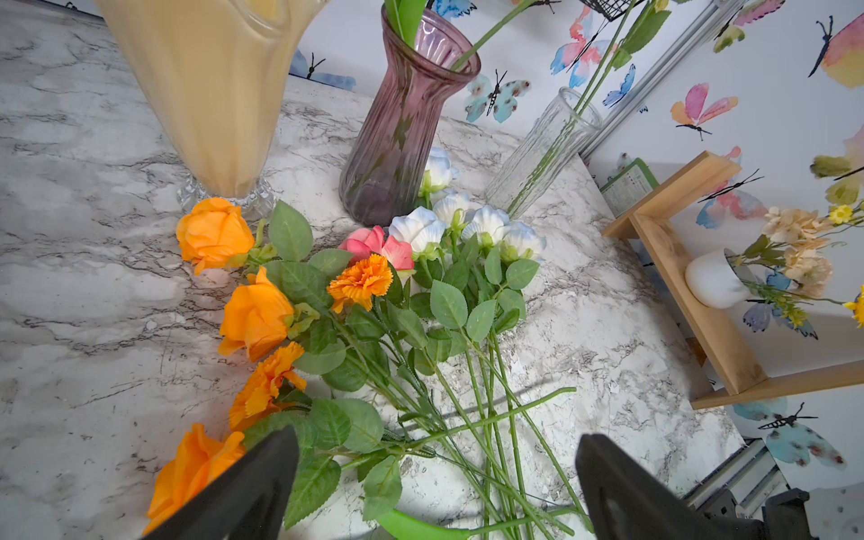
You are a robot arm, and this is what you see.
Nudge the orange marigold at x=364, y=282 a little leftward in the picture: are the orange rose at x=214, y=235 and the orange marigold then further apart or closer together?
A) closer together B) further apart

A) closer together

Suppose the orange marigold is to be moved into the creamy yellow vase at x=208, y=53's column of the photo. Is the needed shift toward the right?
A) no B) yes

A) no

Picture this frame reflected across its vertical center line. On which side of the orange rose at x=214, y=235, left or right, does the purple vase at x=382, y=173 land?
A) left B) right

A) left

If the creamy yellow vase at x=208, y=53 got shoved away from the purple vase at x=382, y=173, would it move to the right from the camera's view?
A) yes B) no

B) no

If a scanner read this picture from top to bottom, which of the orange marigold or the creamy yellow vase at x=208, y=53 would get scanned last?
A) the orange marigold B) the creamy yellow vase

A) the orange marigold

